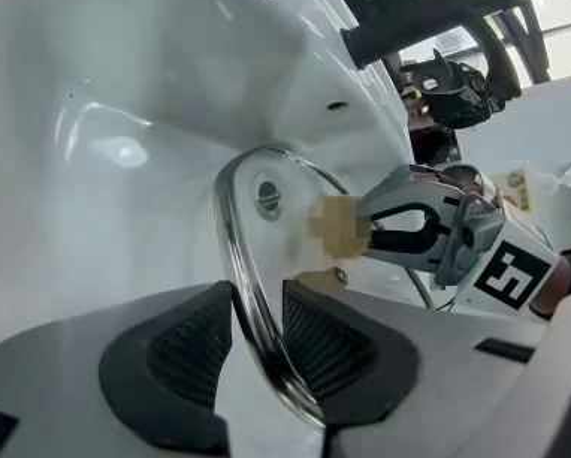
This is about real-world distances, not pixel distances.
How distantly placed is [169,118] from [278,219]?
5.99 inches

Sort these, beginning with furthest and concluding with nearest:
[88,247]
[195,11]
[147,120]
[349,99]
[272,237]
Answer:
[272,237] → [349,99] → [147,120] → [88,247] → [195,11]

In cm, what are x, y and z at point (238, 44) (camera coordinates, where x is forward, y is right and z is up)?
(10.4, -2.6, 10.9)

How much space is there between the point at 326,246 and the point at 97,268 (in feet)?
0.624

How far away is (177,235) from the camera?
15.7 cm

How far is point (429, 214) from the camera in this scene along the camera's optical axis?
7.86 inches

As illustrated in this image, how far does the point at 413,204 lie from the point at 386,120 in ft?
0.426

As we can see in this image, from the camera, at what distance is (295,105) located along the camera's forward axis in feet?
0.571

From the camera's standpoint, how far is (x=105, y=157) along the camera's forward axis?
110 millimetres

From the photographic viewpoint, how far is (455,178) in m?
0.193

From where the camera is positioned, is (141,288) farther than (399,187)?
No

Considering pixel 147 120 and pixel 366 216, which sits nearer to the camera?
pixel 147 120

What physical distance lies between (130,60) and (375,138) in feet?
0.905

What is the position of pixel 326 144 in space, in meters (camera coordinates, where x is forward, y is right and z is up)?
(0.254, 0.050, 0.097)

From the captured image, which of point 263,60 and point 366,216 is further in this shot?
point 366,216

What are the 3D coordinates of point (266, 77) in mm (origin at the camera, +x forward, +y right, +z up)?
(136, -11, 107)

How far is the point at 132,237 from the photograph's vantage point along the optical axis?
0.127 meters

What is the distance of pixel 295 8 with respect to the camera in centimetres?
10.1

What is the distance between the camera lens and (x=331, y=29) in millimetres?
141

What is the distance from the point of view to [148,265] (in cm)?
13.6

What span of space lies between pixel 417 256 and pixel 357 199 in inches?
3.35

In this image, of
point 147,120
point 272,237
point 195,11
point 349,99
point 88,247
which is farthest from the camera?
point 272,237

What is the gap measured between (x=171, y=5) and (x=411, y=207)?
23.5cm
